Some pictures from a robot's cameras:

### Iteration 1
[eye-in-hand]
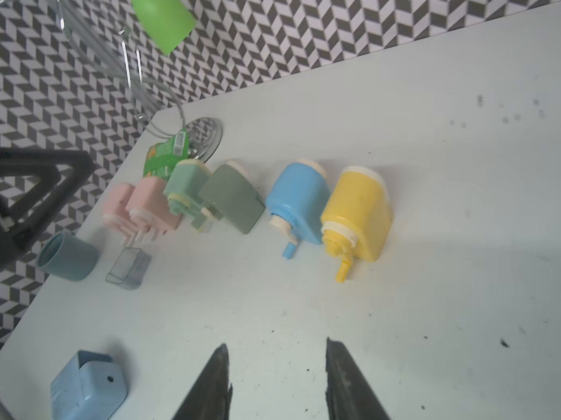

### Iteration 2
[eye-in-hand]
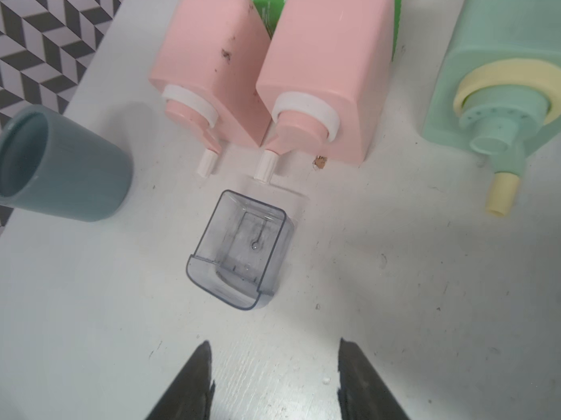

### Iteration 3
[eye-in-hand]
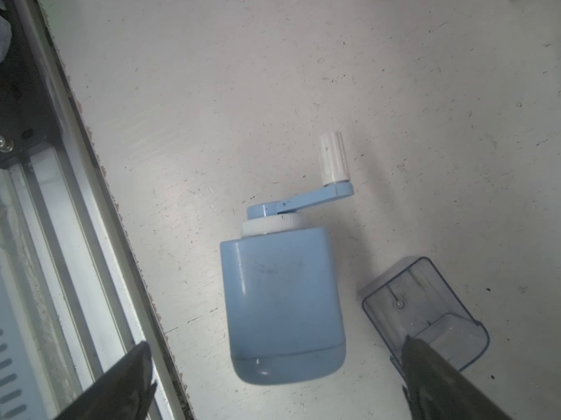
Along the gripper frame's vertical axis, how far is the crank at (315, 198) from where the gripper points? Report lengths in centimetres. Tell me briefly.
Estimate: 2.7 centimetres up.

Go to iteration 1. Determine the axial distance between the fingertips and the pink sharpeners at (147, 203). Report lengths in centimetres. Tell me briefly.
Close to 34.0 centimetres.

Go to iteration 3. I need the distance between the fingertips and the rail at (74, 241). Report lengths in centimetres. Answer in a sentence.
The rail at (74, 241) is 18.1 centimetres away.

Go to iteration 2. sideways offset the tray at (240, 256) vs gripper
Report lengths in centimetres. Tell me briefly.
About 1.4 centimetres left, I think.

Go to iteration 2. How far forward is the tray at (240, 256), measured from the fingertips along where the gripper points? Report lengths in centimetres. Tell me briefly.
Something like 9.5 centimetres.

